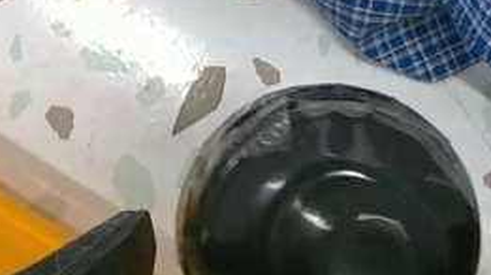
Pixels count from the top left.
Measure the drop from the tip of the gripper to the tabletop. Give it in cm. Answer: 9.5
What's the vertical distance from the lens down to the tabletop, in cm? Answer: 24.5
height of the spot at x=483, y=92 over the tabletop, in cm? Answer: 0.0
